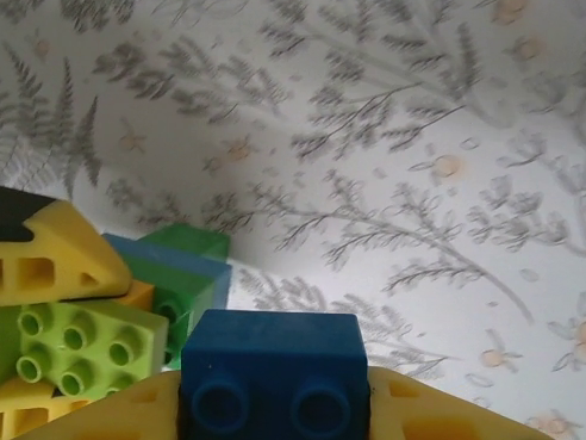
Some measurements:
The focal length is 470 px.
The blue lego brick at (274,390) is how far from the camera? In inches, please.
Approximately 3.0 inches.
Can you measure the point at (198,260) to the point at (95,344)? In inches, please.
Approximately 2.5 inches.
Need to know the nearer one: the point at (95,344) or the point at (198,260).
The point at (95,344).
